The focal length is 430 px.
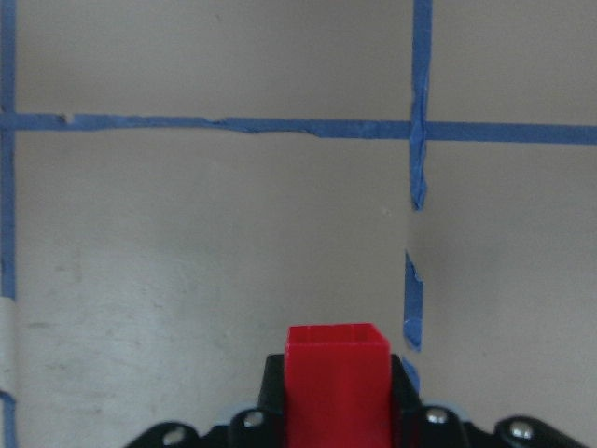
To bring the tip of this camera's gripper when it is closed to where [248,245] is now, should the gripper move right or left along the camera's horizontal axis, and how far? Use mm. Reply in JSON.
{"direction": "left", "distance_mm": 41}

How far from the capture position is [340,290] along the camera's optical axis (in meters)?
0.242

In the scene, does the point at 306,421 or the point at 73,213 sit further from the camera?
the point at 73,213

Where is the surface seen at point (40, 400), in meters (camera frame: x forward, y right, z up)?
(0.262, -0.158, -0.107)

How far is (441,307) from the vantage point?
237 millimetres

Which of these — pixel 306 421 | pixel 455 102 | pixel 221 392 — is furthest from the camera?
pixel 221 392

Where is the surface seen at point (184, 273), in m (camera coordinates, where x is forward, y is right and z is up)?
(0.249, -0.067, -0.028)

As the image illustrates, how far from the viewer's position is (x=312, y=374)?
0.128 metres

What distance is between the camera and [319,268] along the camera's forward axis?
0.242m

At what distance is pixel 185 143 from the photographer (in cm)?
24.6

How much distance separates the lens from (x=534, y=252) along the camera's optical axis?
231mm

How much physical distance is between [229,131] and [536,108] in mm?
165

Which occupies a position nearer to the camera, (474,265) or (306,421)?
(306,421)

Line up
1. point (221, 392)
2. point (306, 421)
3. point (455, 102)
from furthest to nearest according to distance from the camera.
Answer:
1. point (221, 392)
2. point (455, 102)
3. point (306, 421)

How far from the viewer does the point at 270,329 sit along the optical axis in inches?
9.71

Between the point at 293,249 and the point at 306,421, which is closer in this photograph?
the point at 306,421

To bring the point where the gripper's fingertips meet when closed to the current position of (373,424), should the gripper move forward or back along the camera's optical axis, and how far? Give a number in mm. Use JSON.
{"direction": "back", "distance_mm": 33}

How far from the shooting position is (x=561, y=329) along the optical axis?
0.761 feet

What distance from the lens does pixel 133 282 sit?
25.3 cm

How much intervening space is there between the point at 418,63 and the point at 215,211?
0.137m

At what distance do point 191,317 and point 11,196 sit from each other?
13.0 cm

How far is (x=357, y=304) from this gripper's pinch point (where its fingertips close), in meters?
0.085

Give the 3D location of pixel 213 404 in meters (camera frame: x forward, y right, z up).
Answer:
(0.252, -0.051, -0.105)

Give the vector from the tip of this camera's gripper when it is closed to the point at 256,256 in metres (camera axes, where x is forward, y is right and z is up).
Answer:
(0.085, -0.037, 0.039)

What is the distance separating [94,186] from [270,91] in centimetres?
11.6

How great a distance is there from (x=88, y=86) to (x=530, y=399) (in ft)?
0.994

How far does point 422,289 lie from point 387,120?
94mm
